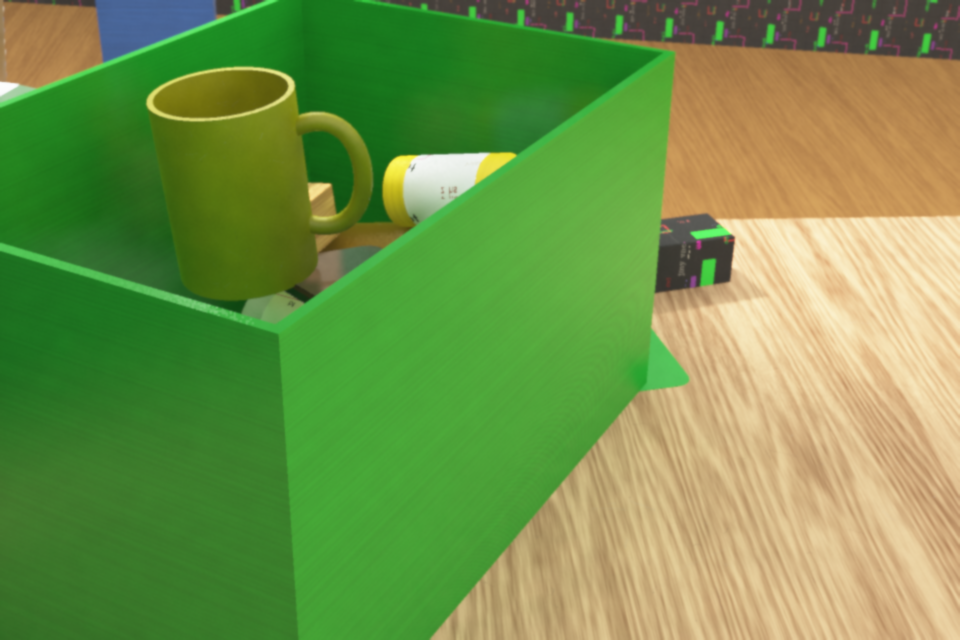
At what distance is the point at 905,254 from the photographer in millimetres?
1042

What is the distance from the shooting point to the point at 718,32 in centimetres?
409.6

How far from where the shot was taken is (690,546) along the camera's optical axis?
718 mm

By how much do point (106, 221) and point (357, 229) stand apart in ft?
0.522

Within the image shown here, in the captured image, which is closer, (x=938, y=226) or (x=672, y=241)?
(x=672, y=241)

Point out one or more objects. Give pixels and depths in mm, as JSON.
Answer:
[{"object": "mug", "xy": [245, 180], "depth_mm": 688}]

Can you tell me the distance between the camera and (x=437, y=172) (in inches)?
30.78

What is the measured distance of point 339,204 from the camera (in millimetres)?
921

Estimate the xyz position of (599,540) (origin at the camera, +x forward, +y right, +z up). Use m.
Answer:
(0.722, 0.064, -0.119)

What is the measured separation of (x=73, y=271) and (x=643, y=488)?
375 mm

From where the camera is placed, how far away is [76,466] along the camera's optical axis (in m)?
0.556

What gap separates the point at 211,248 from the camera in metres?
0.707

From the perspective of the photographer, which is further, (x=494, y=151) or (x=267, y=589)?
(x=494, y=151)

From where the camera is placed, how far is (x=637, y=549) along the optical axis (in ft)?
2.347

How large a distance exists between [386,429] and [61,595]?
6.90 inches

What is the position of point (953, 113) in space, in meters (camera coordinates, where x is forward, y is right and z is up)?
(3.604, 1.275, 0.556)

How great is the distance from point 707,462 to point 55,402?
39.5cm

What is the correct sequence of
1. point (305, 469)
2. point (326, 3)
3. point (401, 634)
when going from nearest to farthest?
point (305, 469) → point (401, 634) → point (326, 3)
